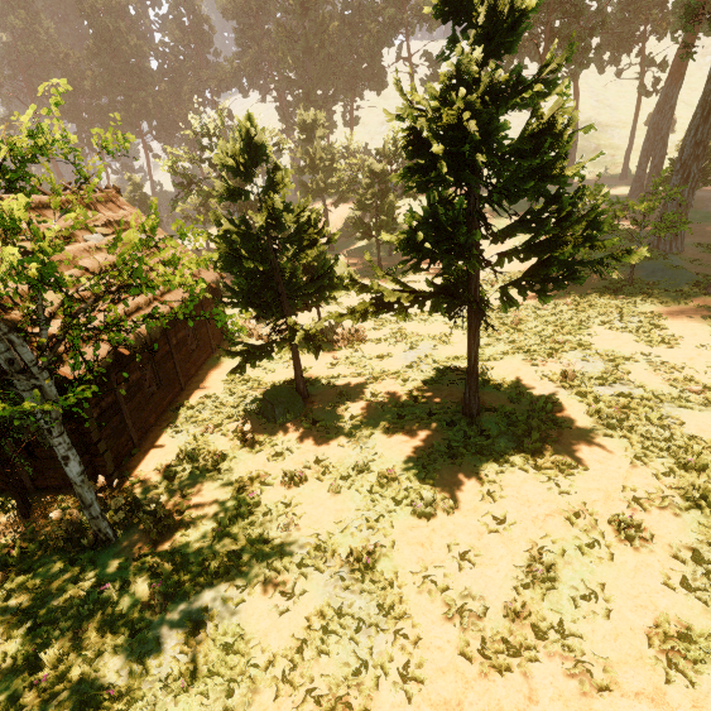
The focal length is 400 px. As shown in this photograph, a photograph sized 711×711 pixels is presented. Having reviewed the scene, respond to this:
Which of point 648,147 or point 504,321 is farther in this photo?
point 648,147

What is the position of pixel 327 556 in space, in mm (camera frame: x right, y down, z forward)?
(-630, 4505, 8901)

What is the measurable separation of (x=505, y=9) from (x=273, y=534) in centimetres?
1169

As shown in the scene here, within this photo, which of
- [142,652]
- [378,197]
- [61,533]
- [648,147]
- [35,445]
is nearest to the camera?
[142,652]

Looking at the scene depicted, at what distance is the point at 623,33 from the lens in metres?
42.6

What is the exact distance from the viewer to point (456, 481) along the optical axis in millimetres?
10518

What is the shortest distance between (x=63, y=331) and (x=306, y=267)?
12.9 meters

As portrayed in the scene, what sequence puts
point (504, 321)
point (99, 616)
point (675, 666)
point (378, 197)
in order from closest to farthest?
point (675, 666)
point (99, 616)
point (504, 321)
point (378, 197)

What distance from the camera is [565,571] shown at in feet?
26.5

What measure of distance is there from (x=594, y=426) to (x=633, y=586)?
4.85 m

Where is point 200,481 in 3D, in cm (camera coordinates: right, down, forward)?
(-456, 372, 1161)

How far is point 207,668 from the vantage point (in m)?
7.03

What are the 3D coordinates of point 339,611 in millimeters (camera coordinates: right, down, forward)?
(-331, 5079, 7842)

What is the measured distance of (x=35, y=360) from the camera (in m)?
7.24

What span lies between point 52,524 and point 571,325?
1992 centimetres

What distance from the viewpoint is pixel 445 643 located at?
23.6 ft

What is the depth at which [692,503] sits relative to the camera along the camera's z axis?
30.2 ft

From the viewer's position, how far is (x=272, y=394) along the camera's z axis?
46.5ft

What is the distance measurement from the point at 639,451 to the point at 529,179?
735 centimetres

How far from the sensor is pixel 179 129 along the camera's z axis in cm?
6181

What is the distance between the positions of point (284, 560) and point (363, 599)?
2.02m

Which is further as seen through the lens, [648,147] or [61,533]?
[648,147]

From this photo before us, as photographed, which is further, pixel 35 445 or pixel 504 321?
pixel 504 321
